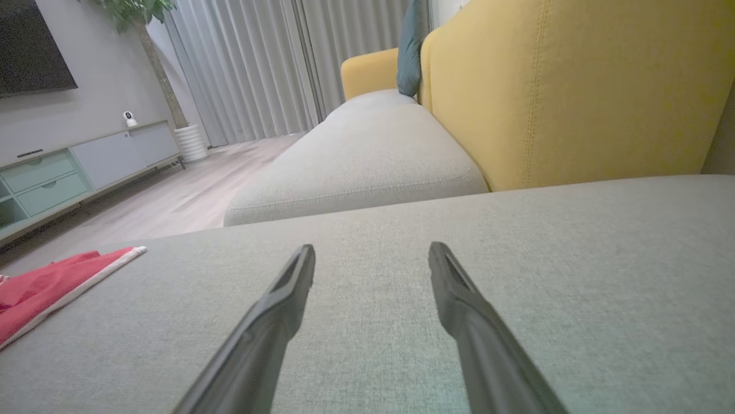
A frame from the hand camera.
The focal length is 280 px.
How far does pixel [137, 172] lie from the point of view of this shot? about 2.29 metres
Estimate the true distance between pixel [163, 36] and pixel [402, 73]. about 3.13 metres
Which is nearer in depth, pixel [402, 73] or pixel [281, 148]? pixel [402, 73]
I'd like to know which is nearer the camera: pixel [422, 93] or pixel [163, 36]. pixel [422, 93]
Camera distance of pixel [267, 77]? about 3.34 metres
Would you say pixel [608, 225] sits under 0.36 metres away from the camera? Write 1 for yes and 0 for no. 1
